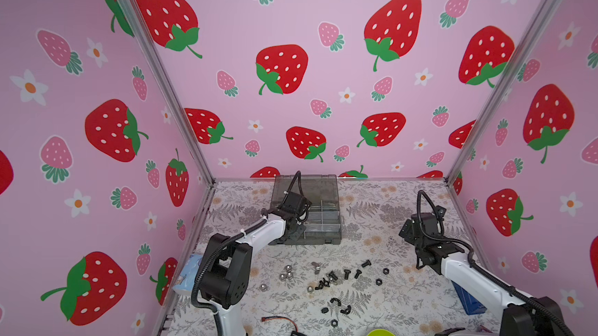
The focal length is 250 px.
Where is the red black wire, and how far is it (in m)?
(263, 319), 0.832 m
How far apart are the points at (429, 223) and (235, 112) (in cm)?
82.2
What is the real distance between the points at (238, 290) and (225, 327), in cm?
13.5
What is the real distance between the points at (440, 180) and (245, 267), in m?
1.081
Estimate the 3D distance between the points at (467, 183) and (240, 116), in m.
1.062
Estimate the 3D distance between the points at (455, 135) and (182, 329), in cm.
128.4
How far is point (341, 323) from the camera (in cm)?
82.4
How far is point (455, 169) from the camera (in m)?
1.207
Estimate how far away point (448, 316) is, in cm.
83.4
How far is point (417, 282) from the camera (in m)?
0.911
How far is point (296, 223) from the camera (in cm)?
87.0
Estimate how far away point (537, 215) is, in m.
0.794
